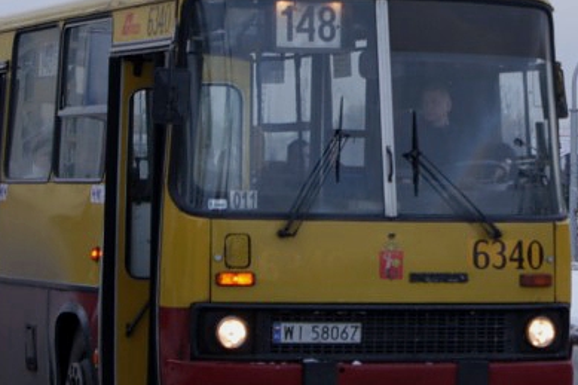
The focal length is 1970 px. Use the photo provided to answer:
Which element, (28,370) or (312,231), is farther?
(28,370)

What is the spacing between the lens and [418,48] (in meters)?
10.9

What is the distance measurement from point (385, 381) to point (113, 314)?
1775 mm

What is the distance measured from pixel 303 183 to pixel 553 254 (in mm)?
1480

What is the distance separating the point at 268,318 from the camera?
34.2 ft

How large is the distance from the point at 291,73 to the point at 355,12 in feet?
1.76

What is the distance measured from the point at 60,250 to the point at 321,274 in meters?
2.38

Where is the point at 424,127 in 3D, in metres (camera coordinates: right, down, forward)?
(0.74, -0.36, 10.74)

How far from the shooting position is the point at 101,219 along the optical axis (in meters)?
11.5

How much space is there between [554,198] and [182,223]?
2130 mm

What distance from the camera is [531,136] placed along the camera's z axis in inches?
434

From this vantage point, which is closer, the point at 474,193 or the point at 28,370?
the point at 474,193

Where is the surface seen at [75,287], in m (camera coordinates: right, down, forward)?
(-1.28, 0.57, 11.89)

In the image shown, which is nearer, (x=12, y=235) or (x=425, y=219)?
(x=425, y=219)

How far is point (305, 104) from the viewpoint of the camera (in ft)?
34.9

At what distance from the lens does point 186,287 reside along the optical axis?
1037 cm

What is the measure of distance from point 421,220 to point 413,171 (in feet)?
0.90

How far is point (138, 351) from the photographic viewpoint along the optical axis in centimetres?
1124

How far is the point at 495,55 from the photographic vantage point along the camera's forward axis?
36.3ft

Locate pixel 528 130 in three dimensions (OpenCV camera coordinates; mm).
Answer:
(1342, -349, 11030)

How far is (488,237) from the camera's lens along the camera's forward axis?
10.7m
